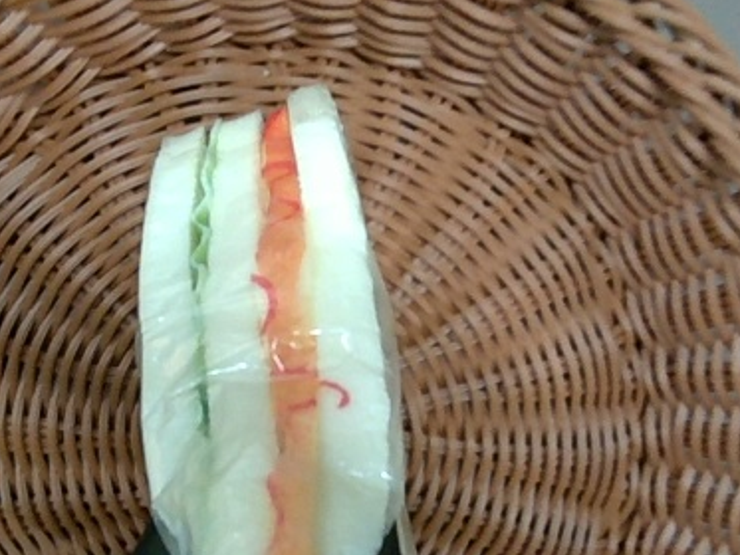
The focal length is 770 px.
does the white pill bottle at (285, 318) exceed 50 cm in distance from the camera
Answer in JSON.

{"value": null}

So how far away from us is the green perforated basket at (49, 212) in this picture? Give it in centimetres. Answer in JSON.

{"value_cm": null}

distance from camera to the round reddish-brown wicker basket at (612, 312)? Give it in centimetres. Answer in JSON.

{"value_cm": 23.0}

